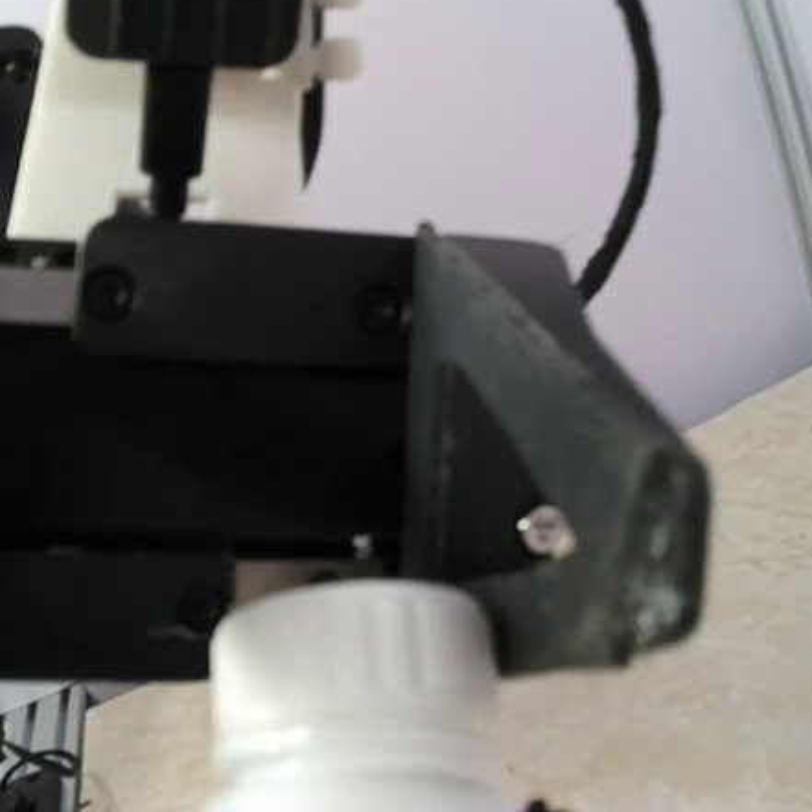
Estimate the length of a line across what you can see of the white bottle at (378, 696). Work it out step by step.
Real size ~ 2.8 cm
Opposite edges: (214, 696), (496, 696)
Apparent size = 496 - 214 = 282 px
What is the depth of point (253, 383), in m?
0.136
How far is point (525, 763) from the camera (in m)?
0.466
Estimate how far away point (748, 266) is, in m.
0.789
